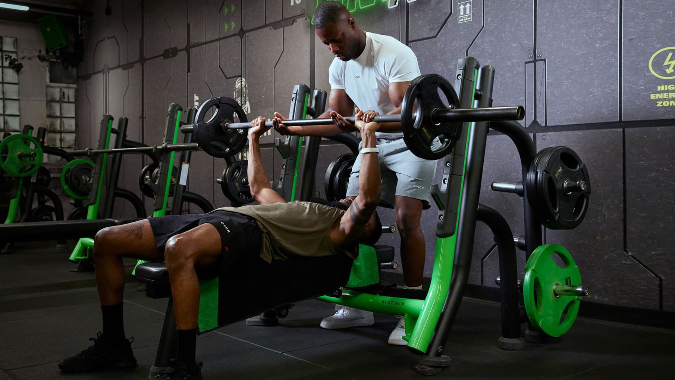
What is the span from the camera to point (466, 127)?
7.53 feet

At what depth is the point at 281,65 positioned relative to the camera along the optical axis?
185 inches

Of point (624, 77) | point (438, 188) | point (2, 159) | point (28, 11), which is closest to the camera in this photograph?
point (438, 188)

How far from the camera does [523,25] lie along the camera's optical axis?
3.23 m

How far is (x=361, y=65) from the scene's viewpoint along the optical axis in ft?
9.13

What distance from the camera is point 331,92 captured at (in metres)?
3.04

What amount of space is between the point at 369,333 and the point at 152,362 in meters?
0.98

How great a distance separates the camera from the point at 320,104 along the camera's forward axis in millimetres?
3268

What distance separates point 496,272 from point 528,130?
2.67 ft

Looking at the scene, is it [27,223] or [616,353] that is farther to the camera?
[27,223]

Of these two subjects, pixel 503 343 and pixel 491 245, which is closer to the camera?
pixel 503 343

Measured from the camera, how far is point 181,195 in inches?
156

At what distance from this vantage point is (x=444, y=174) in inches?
90.9

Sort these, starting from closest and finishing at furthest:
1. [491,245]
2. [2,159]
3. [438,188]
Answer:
[438,188], [491,245], [2,159]

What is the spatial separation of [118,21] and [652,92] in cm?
602

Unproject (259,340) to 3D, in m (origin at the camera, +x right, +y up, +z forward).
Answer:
(-0.34, -0.67, 2.63)

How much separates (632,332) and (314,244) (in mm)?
1599

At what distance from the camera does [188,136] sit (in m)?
4.11

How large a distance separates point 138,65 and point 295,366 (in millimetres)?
5218

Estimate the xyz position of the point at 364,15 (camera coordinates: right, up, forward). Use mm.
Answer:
(187, 1186, 4087)

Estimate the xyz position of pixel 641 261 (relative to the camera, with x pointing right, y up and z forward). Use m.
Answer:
(1.45, -0.34, 2.85)

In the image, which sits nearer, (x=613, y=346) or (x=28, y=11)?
(x=613, y=346)

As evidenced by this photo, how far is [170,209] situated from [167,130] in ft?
4.15
